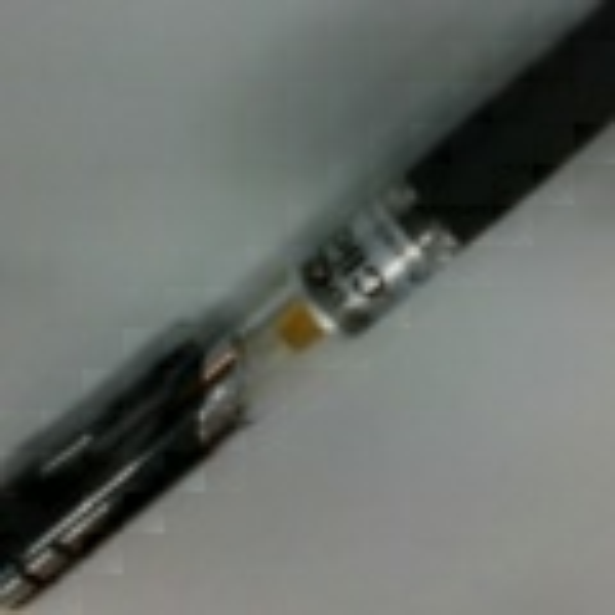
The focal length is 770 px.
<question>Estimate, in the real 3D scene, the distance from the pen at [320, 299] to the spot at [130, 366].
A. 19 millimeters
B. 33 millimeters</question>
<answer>B</answer>
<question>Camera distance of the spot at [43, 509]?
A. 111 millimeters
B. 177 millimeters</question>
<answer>A</answer>
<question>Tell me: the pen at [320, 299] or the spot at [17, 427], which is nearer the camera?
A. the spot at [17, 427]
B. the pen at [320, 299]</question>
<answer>B</answer>
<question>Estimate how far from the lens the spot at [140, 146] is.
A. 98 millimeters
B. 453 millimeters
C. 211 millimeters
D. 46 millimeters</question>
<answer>A</answer>
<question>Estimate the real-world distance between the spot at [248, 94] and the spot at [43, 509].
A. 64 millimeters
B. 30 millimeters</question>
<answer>A</answer>
